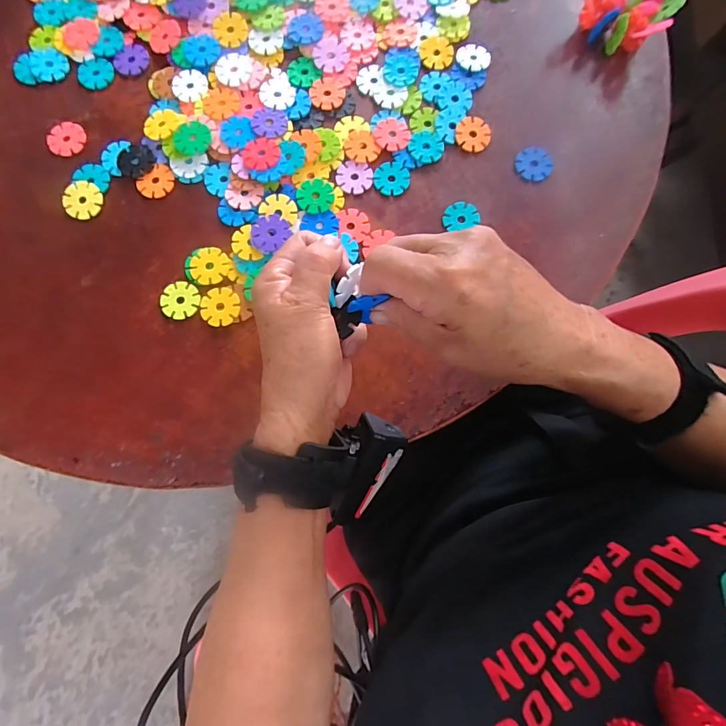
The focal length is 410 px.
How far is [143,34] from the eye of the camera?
38.0 centimetres

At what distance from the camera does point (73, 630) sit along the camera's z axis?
0.77 metres

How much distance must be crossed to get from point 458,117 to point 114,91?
312 mm

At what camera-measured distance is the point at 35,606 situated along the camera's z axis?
0.79 m

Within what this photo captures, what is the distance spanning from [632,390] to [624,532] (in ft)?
0.23

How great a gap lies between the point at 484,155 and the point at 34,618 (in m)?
1.06

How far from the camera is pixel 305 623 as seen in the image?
0.22 m

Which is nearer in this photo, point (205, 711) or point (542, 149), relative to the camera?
point (205, 711)

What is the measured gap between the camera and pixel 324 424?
0.780ft

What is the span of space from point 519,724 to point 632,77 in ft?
1.64

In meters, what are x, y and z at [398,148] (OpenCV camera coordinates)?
(0.031, -0.188, 0.363)

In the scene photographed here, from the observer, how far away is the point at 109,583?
790 millimetres

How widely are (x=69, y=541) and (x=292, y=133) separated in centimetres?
86.7

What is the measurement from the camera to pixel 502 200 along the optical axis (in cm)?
35.7

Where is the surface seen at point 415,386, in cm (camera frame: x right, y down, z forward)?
(4.2, 1.8, 32.9)

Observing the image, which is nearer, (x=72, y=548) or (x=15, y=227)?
(x=15, y=227)

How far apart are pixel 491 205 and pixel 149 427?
0.33 meters

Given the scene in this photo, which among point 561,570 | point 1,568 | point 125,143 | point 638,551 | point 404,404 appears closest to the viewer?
point 638,551

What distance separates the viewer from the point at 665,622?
0.16m

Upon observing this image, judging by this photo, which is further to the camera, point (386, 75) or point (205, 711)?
point (386, 75)

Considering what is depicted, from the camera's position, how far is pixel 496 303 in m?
0.18

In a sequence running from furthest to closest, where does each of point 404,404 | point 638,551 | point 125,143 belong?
1. point 125,143
2. point 404,404
3. point 638,551

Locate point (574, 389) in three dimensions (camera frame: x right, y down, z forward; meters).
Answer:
(0.106, 0.013, 0.208)
